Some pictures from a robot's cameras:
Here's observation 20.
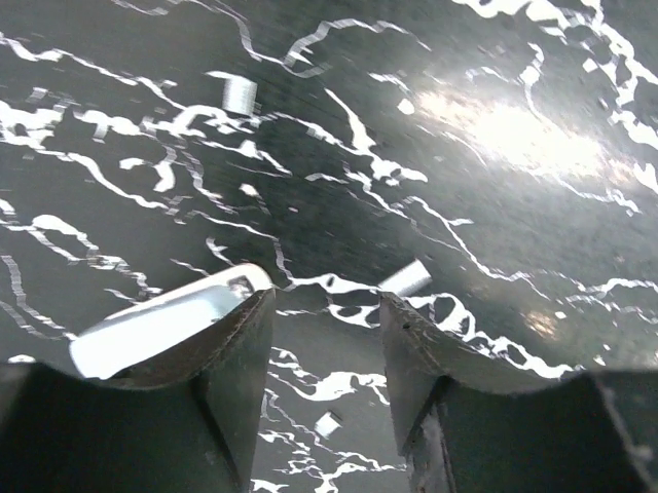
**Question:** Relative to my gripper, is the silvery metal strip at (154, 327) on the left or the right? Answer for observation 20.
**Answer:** Left

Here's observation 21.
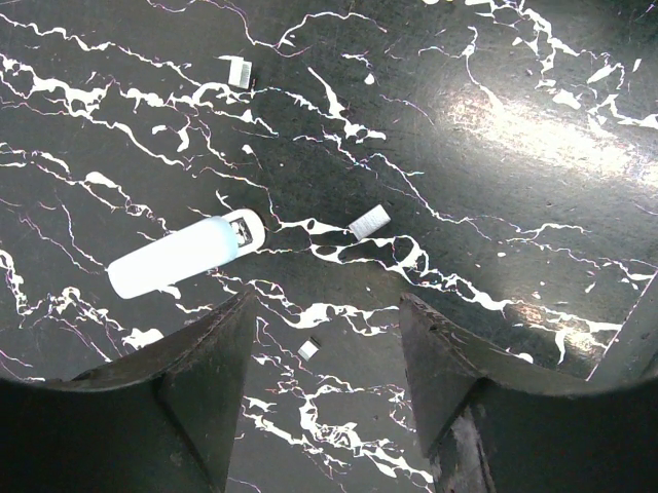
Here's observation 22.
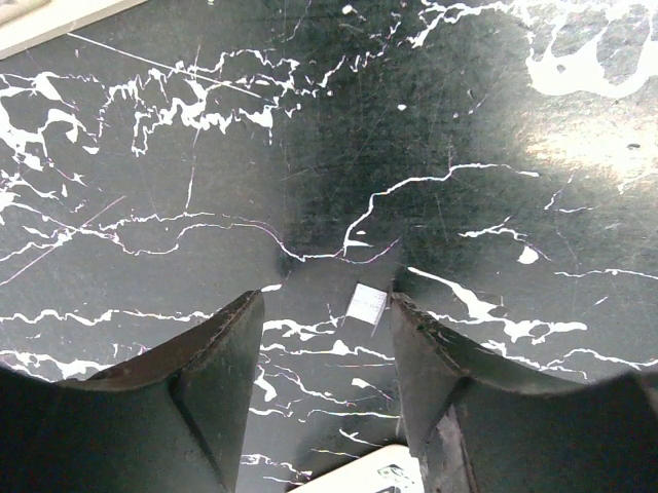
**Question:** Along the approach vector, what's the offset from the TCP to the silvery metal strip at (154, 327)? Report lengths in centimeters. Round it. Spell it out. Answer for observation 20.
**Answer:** One centimetre

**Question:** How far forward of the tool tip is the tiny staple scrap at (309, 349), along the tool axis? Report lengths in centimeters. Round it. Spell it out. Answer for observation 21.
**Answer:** Five centimetres

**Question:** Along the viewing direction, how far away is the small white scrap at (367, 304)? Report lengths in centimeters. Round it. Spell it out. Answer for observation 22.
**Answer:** Sixteen centimetres

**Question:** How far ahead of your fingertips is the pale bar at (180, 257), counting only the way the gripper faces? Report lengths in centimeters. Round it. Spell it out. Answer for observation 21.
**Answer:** Seven centimetres

